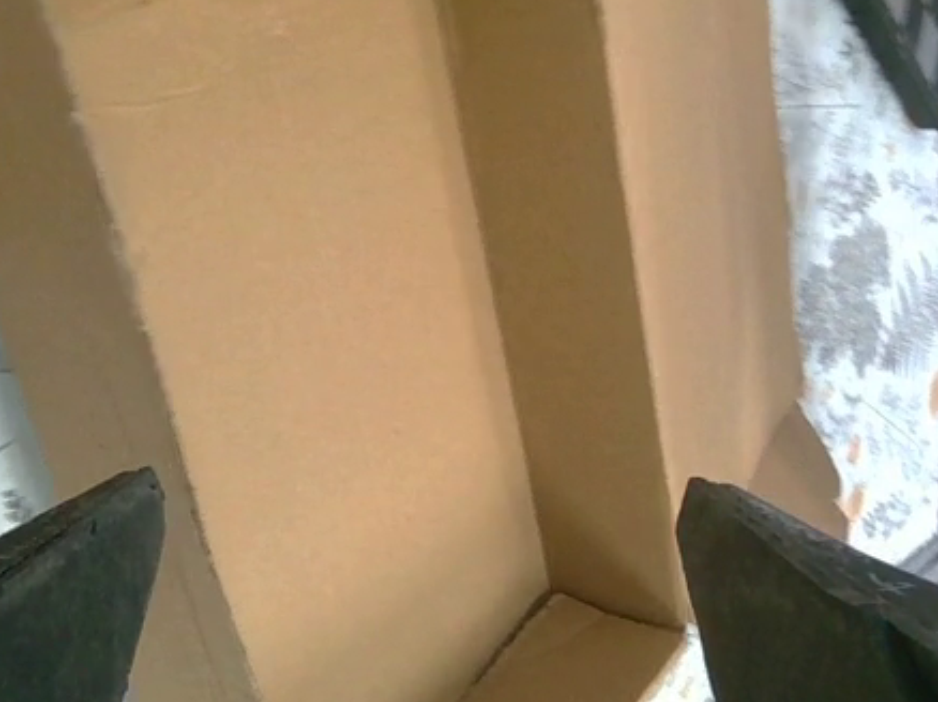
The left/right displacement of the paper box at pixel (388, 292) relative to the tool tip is 13 millimetres to the left.
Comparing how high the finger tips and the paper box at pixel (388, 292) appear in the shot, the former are lower.
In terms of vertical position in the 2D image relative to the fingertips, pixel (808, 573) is further down.
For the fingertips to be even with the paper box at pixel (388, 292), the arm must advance 138 millimetres.
